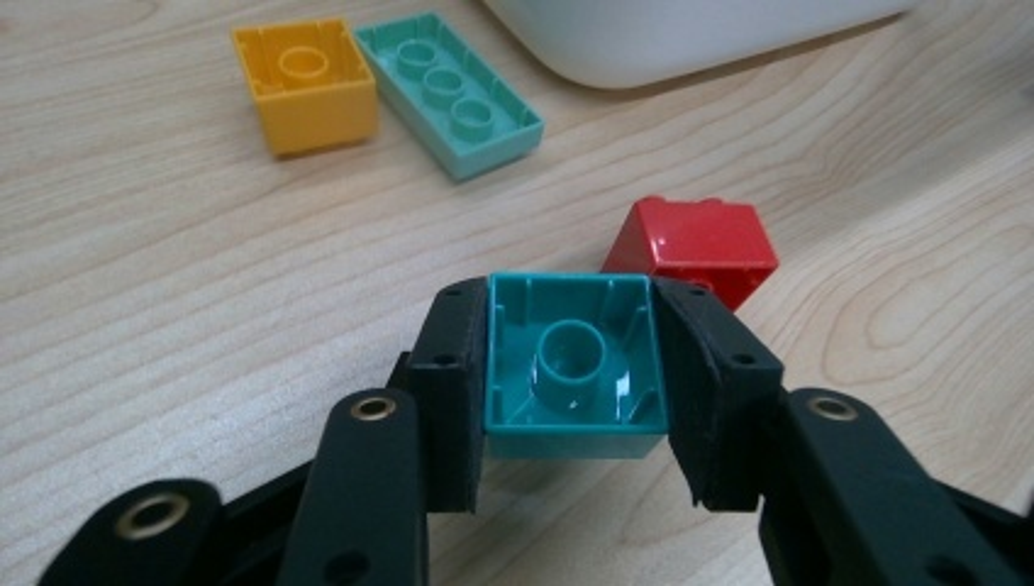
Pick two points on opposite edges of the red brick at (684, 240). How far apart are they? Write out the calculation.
Actual size ≈ 3.7 cm
Endpoints: (622, 222), (777, 268)
Apparent size = sqrt((777 - 622)^2 + (268 - 222)^2) = 162 px
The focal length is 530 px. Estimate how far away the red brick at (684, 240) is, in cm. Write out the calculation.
Depth = focal length * actual size / apparent size = 530 * 3.7 / 162 = 12.1 cm
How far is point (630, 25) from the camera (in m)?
0.162
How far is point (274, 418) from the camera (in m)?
0.115
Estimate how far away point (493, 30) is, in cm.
20.5
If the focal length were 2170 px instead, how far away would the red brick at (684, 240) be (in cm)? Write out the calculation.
Depth = focal length * actual size / apparent size = 2170 * 3.7 / 162 = 49.6 cm
